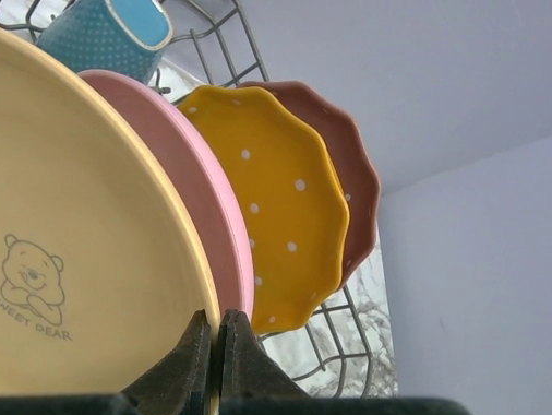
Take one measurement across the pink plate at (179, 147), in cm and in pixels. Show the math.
Real size ≈ 12.2 cm
Edges: (123, 75), (253, 291)
Size in the image = √((253 - 123)² + (291 - 75)²) = 252 px
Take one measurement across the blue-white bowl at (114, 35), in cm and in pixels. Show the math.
Real size ≈ 8.5 cm
Edges: (51, 26), (166, 44)
Size in the image = √((166 - 51)² + (44 - 26)²) = 116 px
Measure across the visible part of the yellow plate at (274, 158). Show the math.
Real size ≈ 16.4 cm
Edges: (240, 89), (314, 309)
Size in the image = √((314 - 240)² + (309 - 89)²) = 232 px
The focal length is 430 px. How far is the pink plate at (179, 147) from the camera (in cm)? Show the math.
Distance from the camera = focal length · real size / size in the image = 430 · 12.2 / 252 = 20.8 cm
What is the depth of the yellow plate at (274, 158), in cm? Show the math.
Distance from the camera = focal length · real size / size in the image = 430 · 16.4 / 232 = 30.4 cm
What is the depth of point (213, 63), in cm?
46.4
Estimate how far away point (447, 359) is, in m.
0.680
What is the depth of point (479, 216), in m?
0.691
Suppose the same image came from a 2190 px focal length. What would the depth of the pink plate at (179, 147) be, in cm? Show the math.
Distance from the camera = focal length · real size / size in the image = 2190 · 12.2 / 252 = 106.0 cm
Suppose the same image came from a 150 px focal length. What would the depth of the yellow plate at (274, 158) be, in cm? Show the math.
Distance from the camera = focal length · real size / size in the image = 150 · 16.4 / 232 = 10.6 cm
